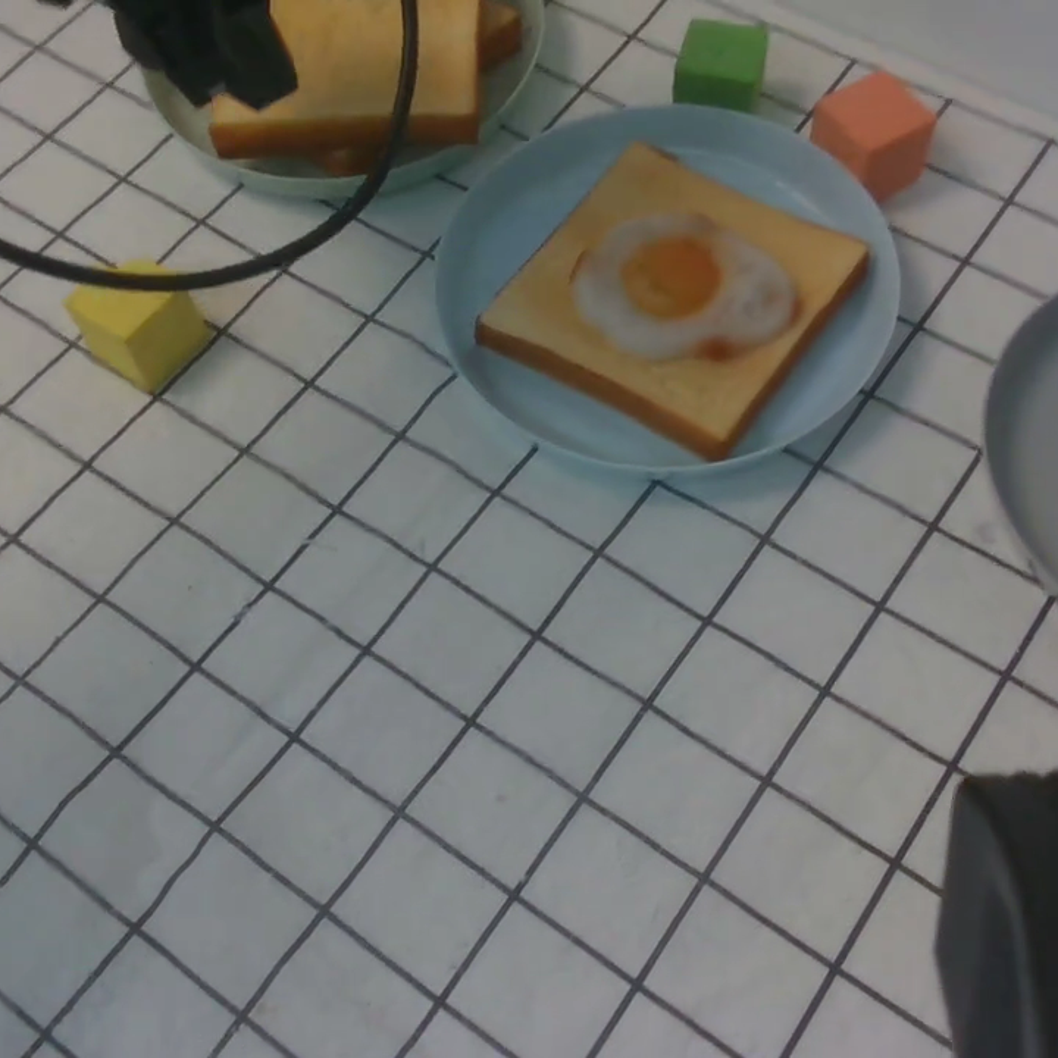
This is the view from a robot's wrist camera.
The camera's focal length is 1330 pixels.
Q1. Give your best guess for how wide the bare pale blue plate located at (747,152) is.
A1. Roughly 19 centimetres.

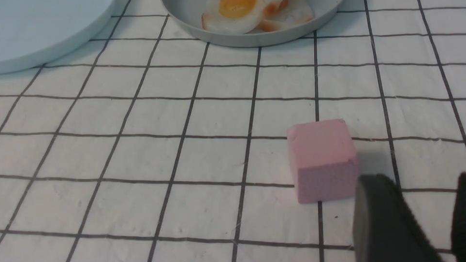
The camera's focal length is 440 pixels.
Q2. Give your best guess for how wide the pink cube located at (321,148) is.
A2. Roughly 4 centimetres.

